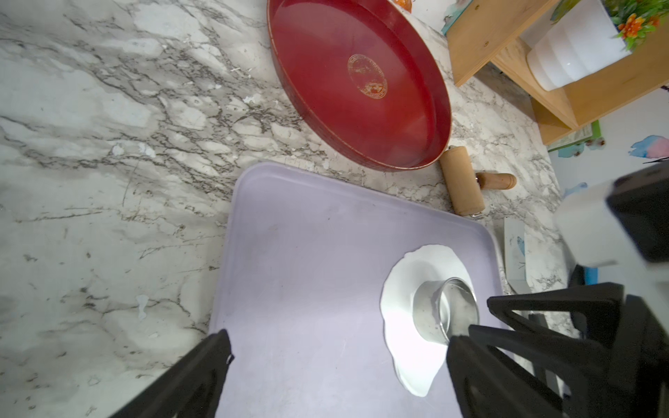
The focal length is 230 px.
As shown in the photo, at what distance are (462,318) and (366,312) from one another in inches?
4.43

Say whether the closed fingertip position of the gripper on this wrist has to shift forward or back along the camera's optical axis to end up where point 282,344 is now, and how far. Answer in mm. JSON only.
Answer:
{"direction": "forward", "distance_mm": 101}

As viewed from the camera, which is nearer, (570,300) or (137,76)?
(570,300)

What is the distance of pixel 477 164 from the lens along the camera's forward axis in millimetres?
437

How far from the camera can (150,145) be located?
0.630ft

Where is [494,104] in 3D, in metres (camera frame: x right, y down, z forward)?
(0.367, -0.238, 0.549)

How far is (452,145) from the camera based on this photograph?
15.59 inches

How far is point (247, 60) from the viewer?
0.849 feet

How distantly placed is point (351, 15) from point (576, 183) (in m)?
0.71

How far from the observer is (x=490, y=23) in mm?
428

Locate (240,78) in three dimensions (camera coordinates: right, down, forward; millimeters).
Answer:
(-103, -133, 248)

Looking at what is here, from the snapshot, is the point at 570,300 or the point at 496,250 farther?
the point at 496,250

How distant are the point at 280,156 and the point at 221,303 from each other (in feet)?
0.46

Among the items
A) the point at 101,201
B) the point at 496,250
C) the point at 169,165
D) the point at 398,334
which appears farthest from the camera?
the point at 496,250

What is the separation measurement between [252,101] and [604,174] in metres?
0.84

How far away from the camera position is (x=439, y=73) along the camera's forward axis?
0.39 metres

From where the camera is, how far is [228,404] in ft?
0.55

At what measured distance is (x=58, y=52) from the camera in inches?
7.07

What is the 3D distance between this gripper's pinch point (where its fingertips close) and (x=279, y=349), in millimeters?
123

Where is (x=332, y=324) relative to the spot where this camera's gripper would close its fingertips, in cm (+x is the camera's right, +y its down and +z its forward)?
(-0.5, 4.8, 12.7)

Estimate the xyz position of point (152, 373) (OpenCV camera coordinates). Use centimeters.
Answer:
(-12.4, 10.0, 15.6)

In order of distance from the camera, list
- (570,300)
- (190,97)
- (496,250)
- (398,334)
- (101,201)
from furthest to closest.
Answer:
1. (496,250)
2. (398,334)
3. (190,97)
4. (101,201)
5. (570,300)

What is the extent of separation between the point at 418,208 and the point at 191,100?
10.90 inches

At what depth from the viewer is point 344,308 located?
9.13 inches

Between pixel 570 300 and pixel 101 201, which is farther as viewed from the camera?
pixel 101 201

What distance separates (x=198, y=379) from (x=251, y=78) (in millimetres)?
263

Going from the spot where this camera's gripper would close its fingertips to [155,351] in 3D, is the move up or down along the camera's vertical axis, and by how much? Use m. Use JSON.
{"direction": "down", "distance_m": 0.038}
